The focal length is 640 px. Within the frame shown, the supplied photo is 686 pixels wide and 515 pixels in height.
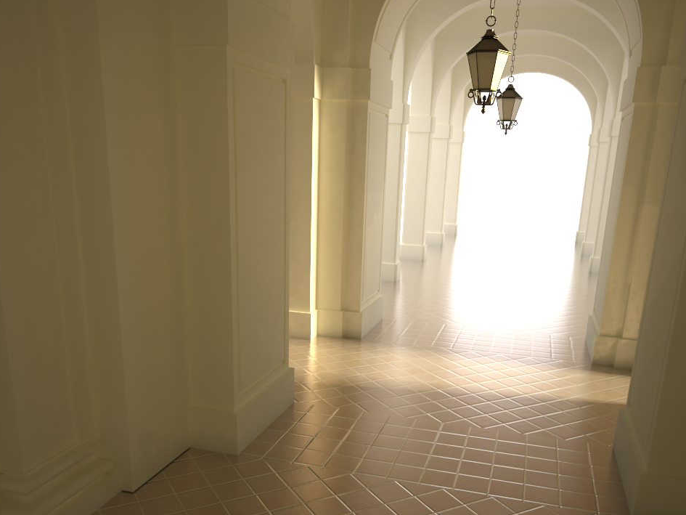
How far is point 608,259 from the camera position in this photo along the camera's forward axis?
9207mm

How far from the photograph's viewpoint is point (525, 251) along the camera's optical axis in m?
21.7

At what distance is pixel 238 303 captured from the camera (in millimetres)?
5860

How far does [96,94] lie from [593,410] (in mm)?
6090

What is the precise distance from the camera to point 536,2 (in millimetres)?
16681

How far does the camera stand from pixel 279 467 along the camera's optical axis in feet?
18.5

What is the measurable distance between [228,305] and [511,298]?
9.32 m

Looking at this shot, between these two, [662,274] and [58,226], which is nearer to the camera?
[58,226]

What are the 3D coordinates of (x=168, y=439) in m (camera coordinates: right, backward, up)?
(-1.59, -5.60, -1.64)

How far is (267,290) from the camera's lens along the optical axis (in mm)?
6473

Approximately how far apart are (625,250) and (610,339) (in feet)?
4.18

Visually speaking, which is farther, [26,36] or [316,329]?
[316,329]

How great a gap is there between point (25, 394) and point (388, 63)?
7953 millimetres

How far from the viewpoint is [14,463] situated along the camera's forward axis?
4.41 m

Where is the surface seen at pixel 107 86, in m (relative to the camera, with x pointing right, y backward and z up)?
(-1.64, -4.70, 1.17)

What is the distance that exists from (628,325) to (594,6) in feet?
24.5

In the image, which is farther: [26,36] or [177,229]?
[177,229]

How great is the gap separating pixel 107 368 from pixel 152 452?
913 millimetres

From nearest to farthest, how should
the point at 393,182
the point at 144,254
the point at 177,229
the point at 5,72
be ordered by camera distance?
the point at 5,72 → the point at 144,254 → the point at 177,229 → the point at 393,182

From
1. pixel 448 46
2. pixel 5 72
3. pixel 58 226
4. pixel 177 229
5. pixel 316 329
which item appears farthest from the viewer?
pixel 448 46

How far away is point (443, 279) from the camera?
15.9 m

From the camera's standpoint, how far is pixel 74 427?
490 cm

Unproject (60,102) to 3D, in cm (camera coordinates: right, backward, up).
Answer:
(-197, -469, 107)
